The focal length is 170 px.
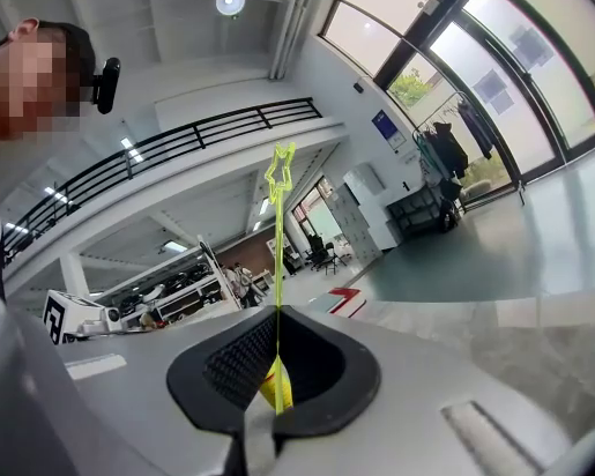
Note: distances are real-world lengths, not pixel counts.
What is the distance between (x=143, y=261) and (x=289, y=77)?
6.285 meters

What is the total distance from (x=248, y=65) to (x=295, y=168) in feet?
9.648

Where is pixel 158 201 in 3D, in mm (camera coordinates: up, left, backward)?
(458, 1849, -1879)

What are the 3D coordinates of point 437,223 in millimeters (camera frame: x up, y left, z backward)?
(174, -2136, -2321)

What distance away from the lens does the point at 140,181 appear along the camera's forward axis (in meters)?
1.739

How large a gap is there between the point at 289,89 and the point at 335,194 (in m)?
2.831

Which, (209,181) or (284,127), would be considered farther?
(284,127)

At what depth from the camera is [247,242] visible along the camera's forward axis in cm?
585.0

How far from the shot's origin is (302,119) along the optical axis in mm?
3171

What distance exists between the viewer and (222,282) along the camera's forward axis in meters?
2.067

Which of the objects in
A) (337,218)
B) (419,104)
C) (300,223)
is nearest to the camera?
(419,104)

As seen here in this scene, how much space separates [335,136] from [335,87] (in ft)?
3.423

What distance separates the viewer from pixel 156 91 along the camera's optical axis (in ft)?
7.333

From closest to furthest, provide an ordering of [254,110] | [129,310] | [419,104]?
[129,310], [419,104], [254,110]

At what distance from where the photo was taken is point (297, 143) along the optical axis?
2.721 m

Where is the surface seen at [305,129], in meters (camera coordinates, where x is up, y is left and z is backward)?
(1.904, -0.177, -2.758)

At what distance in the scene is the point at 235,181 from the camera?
10.332 ft

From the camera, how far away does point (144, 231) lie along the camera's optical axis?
2824 millimetres

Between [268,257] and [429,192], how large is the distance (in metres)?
5.020

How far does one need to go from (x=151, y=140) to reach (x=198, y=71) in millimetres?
2283

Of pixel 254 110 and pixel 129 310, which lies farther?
pixel 254 110

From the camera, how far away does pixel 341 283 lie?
12.059 ft

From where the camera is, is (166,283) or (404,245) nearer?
(166,283)
